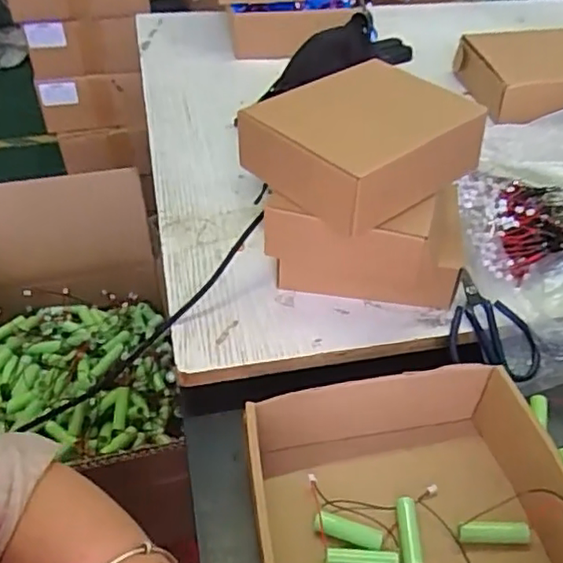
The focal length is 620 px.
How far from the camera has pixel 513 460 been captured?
0.441m

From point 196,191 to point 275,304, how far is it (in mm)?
216

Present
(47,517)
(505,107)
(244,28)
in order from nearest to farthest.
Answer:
(47,517) < (505,107) < (244,28)

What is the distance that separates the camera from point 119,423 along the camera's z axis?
2.378 ft

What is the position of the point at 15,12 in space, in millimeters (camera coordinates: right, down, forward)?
(-653, -662, 1573)

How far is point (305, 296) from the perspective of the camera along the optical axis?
1.876 feet

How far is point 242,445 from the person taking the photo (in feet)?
1.609

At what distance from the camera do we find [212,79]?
104.4cm

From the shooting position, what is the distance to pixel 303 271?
53.0 centimetres

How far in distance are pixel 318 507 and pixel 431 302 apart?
211mm

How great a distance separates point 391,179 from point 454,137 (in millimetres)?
72

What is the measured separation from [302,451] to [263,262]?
19.6cm

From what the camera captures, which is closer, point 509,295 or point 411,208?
point 411,208

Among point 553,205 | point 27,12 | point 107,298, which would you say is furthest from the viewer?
point 27,12

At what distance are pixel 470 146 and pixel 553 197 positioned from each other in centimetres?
20.8

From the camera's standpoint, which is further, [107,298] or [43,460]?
[107,298]

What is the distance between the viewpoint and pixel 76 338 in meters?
0.817

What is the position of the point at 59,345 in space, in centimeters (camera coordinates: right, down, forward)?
(-28.5, 8.3, 80.8)

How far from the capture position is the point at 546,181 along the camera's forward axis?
67.0 centimetres

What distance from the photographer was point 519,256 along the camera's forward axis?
0.590 m

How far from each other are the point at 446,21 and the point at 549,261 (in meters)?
0.782

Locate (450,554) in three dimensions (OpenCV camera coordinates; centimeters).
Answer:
(11.9, 19.2, 42.6)
